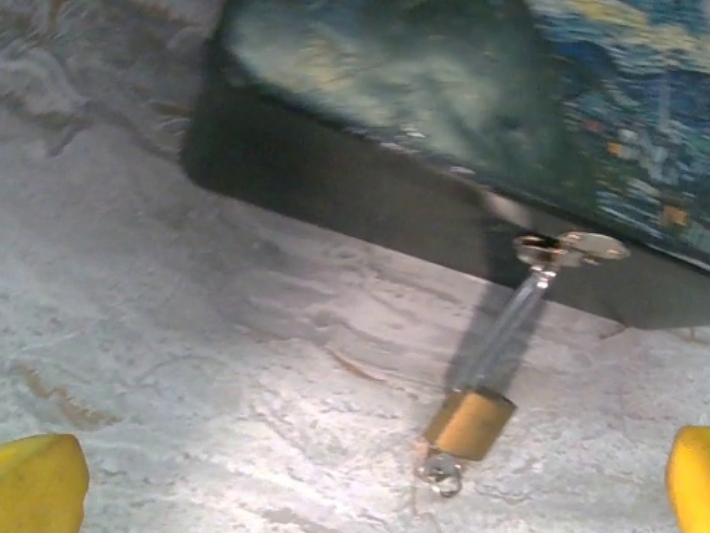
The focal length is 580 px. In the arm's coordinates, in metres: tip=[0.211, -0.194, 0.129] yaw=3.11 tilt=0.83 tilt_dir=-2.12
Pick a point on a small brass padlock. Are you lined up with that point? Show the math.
Small brass padlock: pixel (468, 423)
Spot straight below the gripper: (203, 421)
Offset right in the picture ≈ 0.091 m
Offset up in the picture ≈ -0.002 m
Picture right, in the arm's axes = (cos(yaw), sin(yaw)) = (cos(3.11), sin(3.11)) = (-1.000, 0.032)
Picture up, in the arm's axes = (-sin(yaw), cos(yaw)) = (-0.032, -1.000)
Move = offset right × picture right + offset up × picture up = 0.091 × (-1.000, 0.032) + (-0.002) × (-0.032, -1.000) = (-0.091, 0.005) m
Target = tip + move = (0.211, -0.194) + (-0.091, 0.005) = (0.120, -0.189) m
Length of the move = √((-0.091)² + 0.005²) = 0.091 m
Lined up (within 0.02 m)? 0.091 ≥ 0.02, so no
